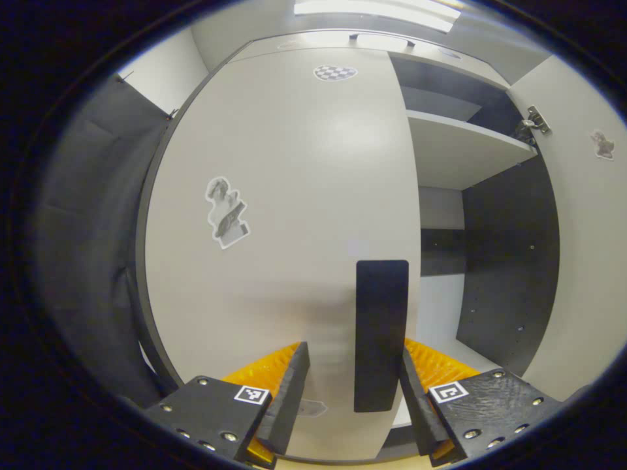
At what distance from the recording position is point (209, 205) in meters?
0.16

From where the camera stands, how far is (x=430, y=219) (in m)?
0.38

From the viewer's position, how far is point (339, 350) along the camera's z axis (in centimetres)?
14.4

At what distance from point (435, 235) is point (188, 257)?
0.42m

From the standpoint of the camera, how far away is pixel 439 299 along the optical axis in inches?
14.82

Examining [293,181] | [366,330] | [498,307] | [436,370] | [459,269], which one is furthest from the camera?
[459,269]

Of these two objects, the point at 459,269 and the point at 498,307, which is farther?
the point at 459,269

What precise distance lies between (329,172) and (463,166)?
268 mm

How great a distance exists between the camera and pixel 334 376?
143mm

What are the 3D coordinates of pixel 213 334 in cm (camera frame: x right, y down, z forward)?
(-9.4, 9.9, 15.4)

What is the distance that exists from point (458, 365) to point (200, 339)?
0.21 meters

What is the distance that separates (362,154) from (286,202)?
7.4 centimetres

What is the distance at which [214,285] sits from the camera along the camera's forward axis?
0.15m

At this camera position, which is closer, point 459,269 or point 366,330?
point 366,330

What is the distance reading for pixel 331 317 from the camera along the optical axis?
0.481ft

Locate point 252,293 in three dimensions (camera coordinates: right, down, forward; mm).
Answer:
(-49, 50, 152)

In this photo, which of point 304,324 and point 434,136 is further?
point 434,136

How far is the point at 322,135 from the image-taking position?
0.512ft

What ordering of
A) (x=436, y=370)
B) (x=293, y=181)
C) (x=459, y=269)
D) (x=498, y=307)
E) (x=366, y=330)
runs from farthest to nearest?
(x=459, y=269), (x=498, y=307), (x=293, y=181), (x=366, y=330), (x=436, y=370)

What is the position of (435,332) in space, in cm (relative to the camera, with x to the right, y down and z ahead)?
(27.3, 25.9, 37.2)

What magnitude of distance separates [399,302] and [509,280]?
12.69 inches

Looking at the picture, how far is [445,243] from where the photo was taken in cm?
37.4

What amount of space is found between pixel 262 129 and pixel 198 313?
0.19 m
